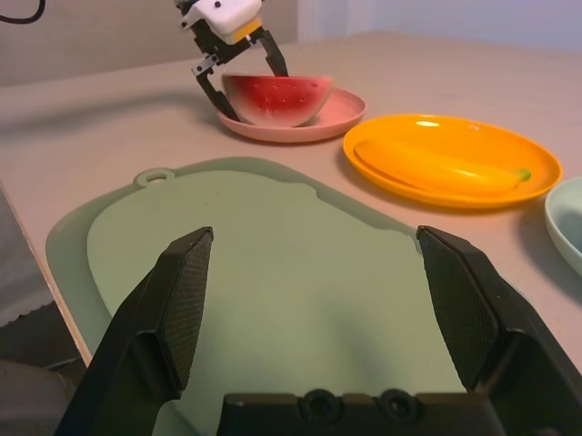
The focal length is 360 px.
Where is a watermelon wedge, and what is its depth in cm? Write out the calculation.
Position in the image: (275, 99)
Endpoints: (229, 100), (326, 101)
Size in the image = √((326 − 229)² + (101 − 100)²) = 97 px
Physical size ≈ 11.2 cm
Distance from the camera = focal length × physical size ÷ size in the image = 360 × 11.2 ÷ 97 = 41.6 cm
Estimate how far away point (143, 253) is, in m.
0.243
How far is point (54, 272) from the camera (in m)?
0.224
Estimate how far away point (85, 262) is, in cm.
23.4
